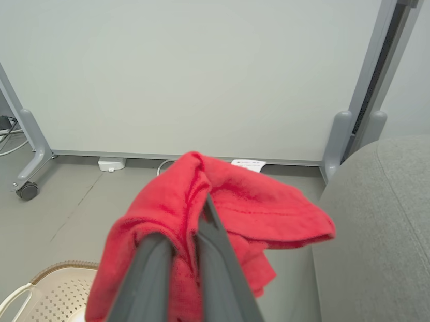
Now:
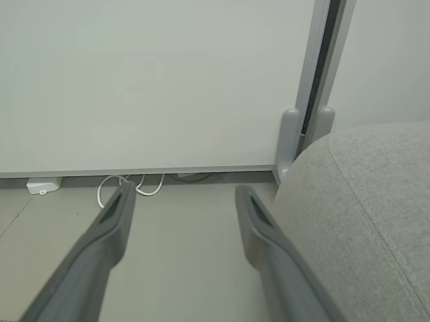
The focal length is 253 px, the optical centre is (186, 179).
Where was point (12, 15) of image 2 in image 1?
[108, 20]
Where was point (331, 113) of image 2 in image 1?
[383, 117]
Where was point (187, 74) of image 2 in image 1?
[250, 76]
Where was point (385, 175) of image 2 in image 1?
[421, 179]
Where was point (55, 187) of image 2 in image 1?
[121, 166]
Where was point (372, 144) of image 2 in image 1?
[414, 153]
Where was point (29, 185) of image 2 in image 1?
[100, 163]
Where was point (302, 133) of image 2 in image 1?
[352, 133]
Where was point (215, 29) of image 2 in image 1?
[281, 38]
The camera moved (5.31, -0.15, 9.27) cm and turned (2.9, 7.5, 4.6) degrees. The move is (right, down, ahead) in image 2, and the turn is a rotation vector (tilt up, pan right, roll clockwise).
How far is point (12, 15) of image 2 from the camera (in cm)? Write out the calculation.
Match in image 1: (108, 20)
Lens distortion: too large to triangulate
Estimated depth ~ 47.8 cm
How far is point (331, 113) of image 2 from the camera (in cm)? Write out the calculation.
Match in image 1: (383, 117)
Lens distortion: too large to triangulate
Estimated depth ~ 57.9 cm
